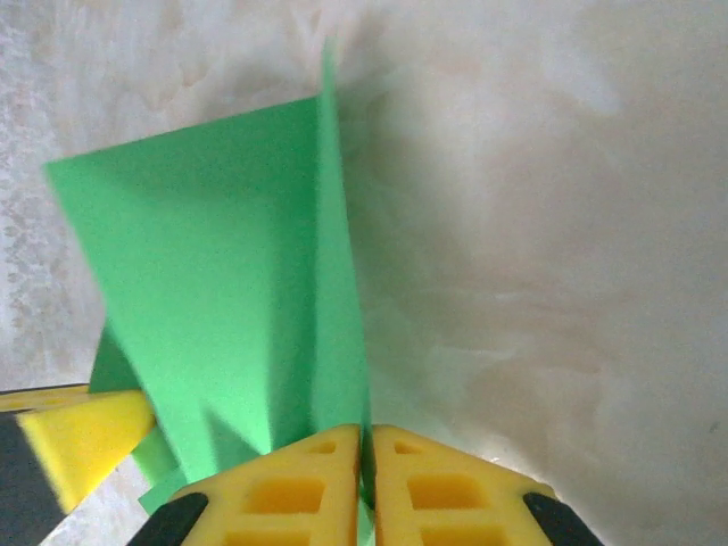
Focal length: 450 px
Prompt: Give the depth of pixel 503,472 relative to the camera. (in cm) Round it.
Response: 7 centimetres

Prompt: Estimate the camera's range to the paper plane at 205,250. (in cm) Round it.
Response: 12 centimetres

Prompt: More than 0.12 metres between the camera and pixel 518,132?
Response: no

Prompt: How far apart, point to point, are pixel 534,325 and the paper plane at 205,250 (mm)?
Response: 82 millimetres

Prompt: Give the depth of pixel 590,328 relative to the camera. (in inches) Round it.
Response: 3 inches

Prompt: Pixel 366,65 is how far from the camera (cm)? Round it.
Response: 11 centimetres

